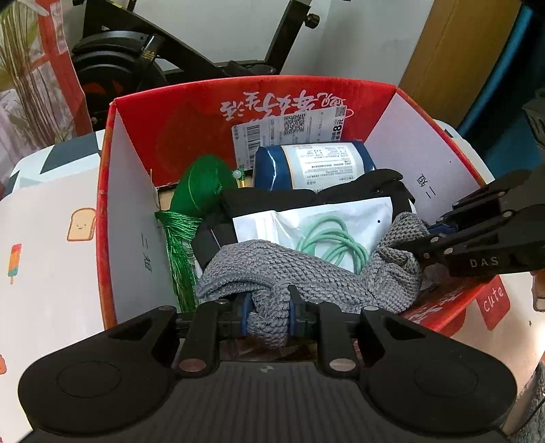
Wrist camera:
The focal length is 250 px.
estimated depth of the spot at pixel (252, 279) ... 13.2 cm
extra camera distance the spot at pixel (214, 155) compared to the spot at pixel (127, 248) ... 11.7 cm
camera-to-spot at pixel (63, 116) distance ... 40.4 cm
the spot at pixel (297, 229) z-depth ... 18.7 cm
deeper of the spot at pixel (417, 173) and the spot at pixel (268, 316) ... the spot at pixel (417, 173)
